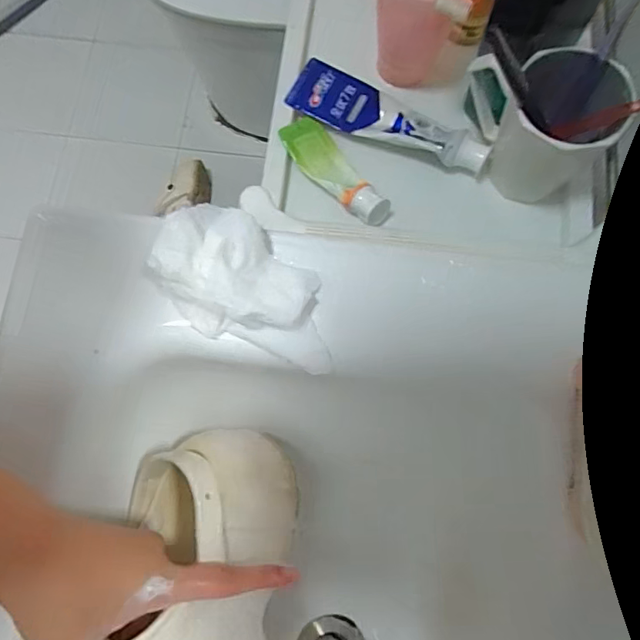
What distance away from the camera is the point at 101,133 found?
129.8 cm

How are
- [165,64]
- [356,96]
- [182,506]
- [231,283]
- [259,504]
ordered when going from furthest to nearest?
[165,64]
[356,96]
[182,506]
[259,504]
[231,283]

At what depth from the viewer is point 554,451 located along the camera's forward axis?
311 mm

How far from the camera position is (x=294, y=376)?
34.1 cm

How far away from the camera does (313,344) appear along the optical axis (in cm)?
32.0

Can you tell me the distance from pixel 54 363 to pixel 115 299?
0.182 ft

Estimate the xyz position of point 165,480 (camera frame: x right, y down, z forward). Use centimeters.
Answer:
(-11.2, 11.6, 35.1)

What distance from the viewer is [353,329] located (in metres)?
0.334

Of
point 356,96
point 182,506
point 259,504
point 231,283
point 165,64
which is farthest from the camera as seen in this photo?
point 165,64

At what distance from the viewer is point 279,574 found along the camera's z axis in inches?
11.40

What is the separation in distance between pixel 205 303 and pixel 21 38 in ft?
4.886

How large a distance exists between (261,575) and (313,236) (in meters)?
0.215

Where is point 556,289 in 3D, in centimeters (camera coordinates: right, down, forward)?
(15.8, -2.1, 32.1)

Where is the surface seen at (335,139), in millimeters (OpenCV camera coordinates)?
(15, -170, 454)

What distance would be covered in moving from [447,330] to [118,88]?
53.95 inches

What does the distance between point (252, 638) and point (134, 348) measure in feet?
0.654

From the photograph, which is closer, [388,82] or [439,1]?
[439,1]

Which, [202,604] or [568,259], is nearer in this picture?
[202,604]

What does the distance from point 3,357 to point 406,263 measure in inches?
10.32

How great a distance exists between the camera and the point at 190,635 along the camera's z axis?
283 millimetres

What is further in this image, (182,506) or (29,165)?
(29,165)

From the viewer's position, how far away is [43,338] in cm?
30.6

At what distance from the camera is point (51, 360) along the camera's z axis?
1.015 feet
